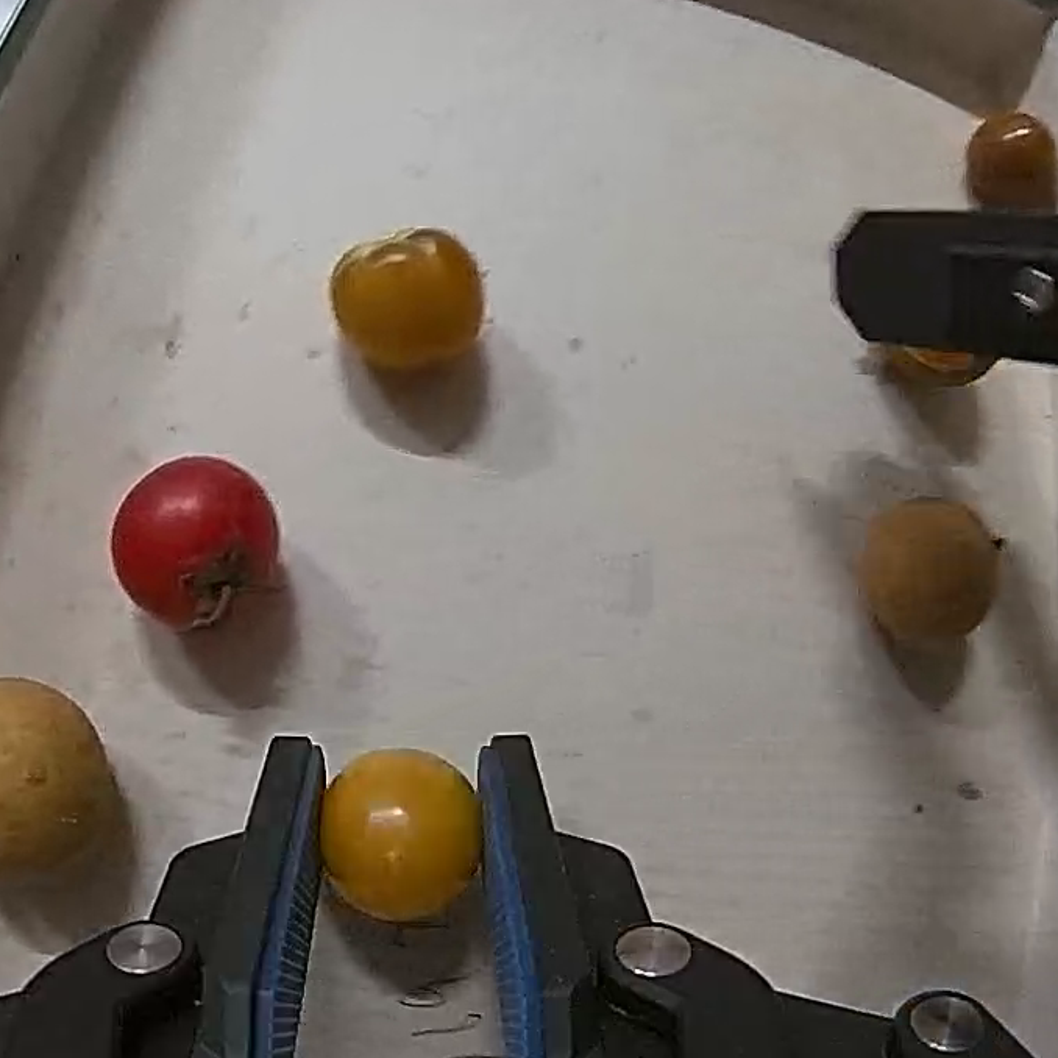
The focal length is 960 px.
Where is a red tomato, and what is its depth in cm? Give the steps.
Position in the image: (194, 536)
Edges: (121, 589), (264, 491)
Size in the image = √((264 - 121)² + (589 - 491)²) = 173 px
Physical size ≈ 2.3 cm
Depth = focal length × physical size / size in the image = 960 × 2.3 / 173 = 12.8 cm
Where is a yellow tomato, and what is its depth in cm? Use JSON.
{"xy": [403, 835], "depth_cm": 10.8}
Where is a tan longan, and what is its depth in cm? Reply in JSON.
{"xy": [14, 776], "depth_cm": 10.7}
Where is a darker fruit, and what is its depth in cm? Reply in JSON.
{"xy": [1011, 159], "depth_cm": 16.7}
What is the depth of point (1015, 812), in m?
0.144
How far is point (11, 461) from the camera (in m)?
0.141
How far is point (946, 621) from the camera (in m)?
0.132
